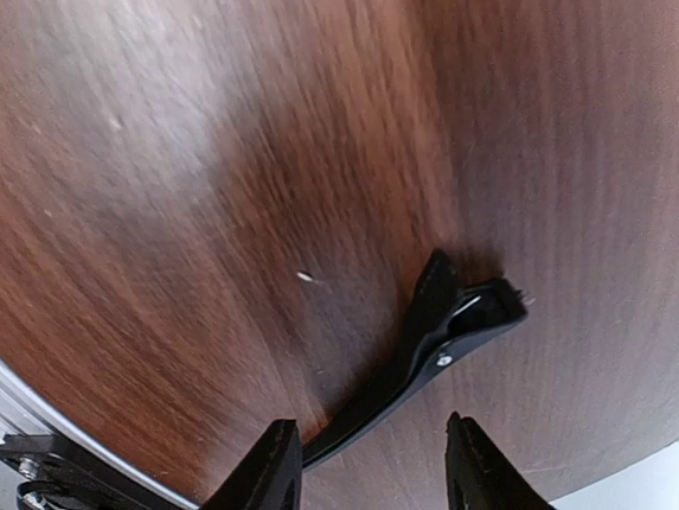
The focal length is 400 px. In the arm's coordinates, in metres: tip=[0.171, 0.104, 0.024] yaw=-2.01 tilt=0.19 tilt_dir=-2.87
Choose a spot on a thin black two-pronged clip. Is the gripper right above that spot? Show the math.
Thin black two-pronged clip: at (452, 319)
Spot straight below the gripper: (367, 400)
Gap right in the image ≈ 0.020 m
Gap up in the image ≈ 0.031 m
Image right, in the arm's axes = (cos(yaw), sin(yaw)) = (cos(-2.01), sin(-2.01)) = (-0.425, -0.905)
Image up, in the arm's axes = (-sin(yaw), cos(yaw)) = (0.905, -0.425)
Move = gap right × image right + gap up × image up = 0.020 × (-0.425, -0.905) + 0.031 × (0.905, -0.425) = (0.020, -0.031) m
Target = tip + move = (0.171, 0.104) + (0.020, -0.031) = (0.191, 0.073) m
Length of the move = √(0.020² + (-0.031)²) = 0.037 m
Lined up (within 0.02 m)? 0.037 ≥ 0.02, so no
